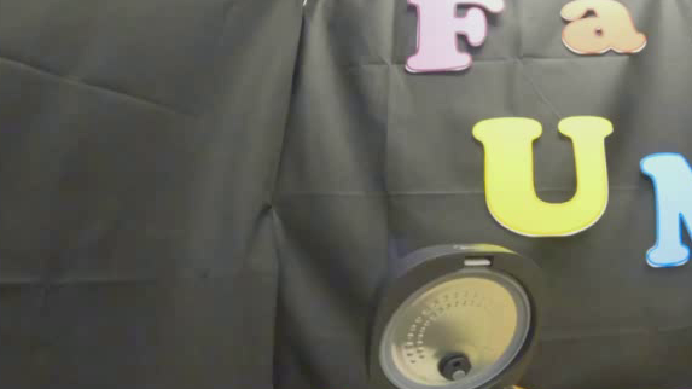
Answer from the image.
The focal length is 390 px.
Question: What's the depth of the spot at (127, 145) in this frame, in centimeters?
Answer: 69.5 cm

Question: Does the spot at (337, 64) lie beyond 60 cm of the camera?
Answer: yep

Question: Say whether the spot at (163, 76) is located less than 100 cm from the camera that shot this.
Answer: yep

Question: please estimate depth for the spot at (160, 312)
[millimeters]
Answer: 707 mm

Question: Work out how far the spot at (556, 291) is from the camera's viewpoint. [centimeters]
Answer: 77.2 cm

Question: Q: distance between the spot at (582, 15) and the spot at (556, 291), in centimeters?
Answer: 91.1 cm

